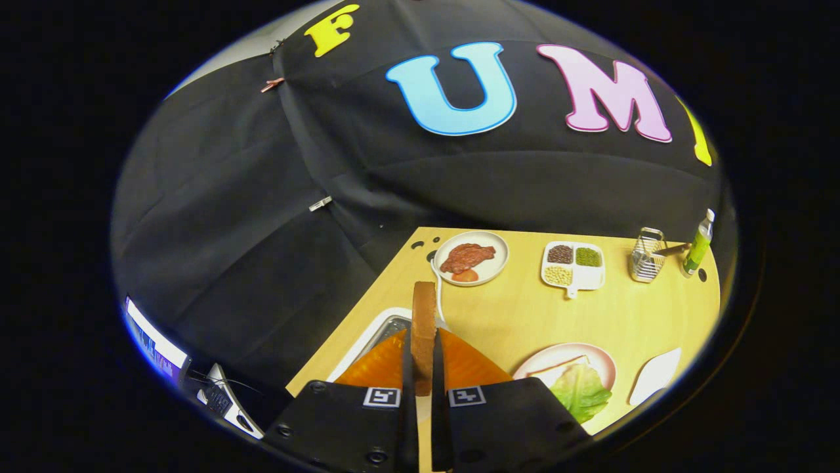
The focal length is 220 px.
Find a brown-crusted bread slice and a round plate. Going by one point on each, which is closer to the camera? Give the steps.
Brown-crusted bread slice: at (424, 329), depth ≈ 12.0 cm
Round plate: at (485, 238), depth ≈ 63.0 cm
Depths: 12.0 < 63.0
Closer: brown-crusted bread slice
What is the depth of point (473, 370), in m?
0.088
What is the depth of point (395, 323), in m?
0.288
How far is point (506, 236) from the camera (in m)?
0.643
